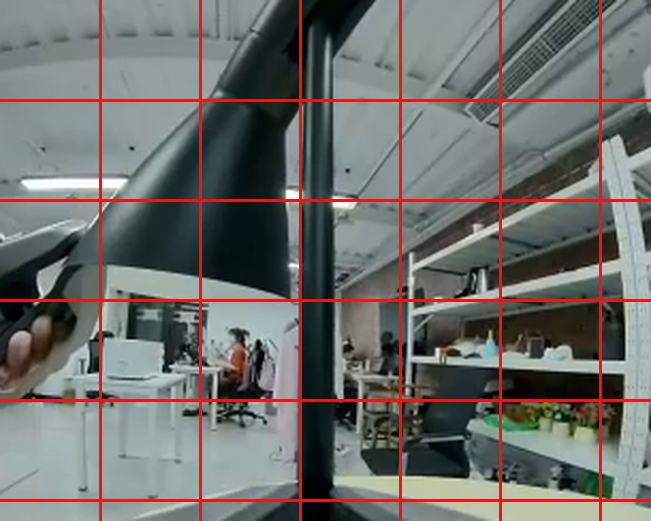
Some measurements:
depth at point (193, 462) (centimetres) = 229
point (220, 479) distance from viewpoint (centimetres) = 201
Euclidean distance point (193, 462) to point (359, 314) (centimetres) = 329
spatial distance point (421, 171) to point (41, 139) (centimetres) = 379
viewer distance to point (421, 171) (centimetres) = 332
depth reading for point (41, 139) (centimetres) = 256
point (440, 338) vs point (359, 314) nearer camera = point (440, 338)
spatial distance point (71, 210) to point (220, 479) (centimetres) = 417
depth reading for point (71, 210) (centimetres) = 392
